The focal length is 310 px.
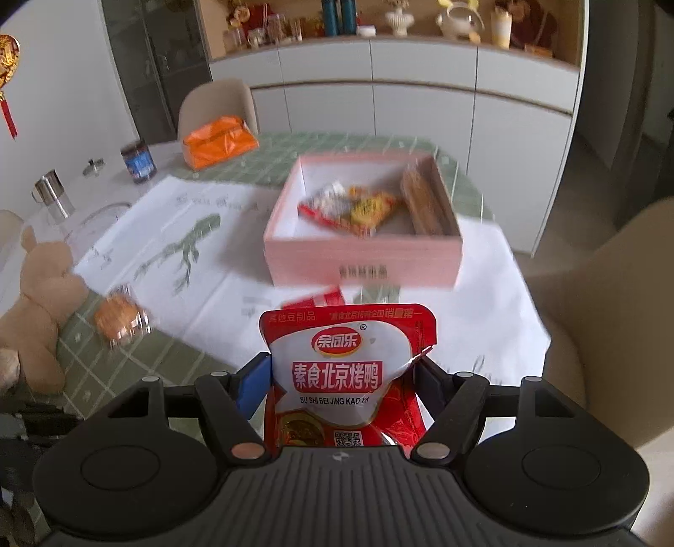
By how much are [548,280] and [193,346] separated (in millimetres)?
739

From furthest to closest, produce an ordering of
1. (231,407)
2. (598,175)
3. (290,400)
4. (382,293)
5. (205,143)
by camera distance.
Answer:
(598,175)
(205,143)
(382,293)
(290,400)
(231,407)

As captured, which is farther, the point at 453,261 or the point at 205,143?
the point at 205,143

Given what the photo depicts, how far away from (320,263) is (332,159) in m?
0.195

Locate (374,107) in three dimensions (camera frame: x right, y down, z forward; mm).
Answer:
(141, -744, 1172)

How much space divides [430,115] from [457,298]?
1093mm

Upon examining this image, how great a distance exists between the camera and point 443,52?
895mm

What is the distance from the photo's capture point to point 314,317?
0.437 feet

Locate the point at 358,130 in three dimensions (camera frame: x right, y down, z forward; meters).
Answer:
(0.079, -0.683, 1.280)

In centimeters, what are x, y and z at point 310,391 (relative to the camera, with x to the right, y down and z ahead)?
(-1.2, 4.2, 11.6)

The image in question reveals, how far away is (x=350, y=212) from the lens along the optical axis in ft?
1.318

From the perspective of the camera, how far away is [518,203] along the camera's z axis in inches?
49.04

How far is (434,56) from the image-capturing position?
36.27 inches

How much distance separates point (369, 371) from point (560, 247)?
1786mm

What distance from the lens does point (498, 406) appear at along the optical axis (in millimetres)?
80

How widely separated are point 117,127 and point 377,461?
2.377m

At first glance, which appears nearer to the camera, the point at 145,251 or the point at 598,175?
the point at 145,251

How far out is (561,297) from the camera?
0.616 m

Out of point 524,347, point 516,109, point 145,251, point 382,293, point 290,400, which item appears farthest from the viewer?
point 516,109

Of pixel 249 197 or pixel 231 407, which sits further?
pixel 249 197

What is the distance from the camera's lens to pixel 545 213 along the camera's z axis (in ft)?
4.001

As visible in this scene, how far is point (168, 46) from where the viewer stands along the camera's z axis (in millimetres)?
1313

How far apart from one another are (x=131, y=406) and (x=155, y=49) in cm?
214.4
